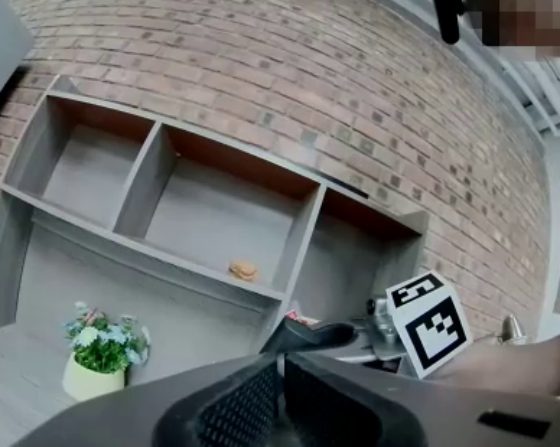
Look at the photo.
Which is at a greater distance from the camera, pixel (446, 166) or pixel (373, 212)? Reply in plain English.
Pixel (446, 166), it's more distant.
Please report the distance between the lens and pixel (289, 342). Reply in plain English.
Approximately 205 millimeters.
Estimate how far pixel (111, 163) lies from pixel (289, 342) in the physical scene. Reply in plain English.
I get 532 millimeters.
